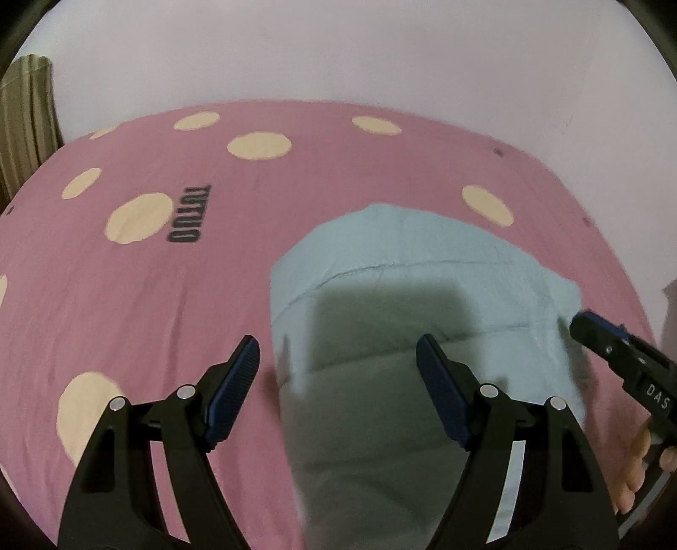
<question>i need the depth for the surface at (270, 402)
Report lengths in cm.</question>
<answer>16.4</answer>
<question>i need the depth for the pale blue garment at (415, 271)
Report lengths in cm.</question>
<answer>15.5</answer>
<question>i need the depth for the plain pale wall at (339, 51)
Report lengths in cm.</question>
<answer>45.6</answer>
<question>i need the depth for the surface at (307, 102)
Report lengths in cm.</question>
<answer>53.1</answer>
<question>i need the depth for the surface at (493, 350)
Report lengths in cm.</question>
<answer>12.8</answer>
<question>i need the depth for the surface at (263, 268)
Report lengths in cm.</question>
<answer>23.7</answer>
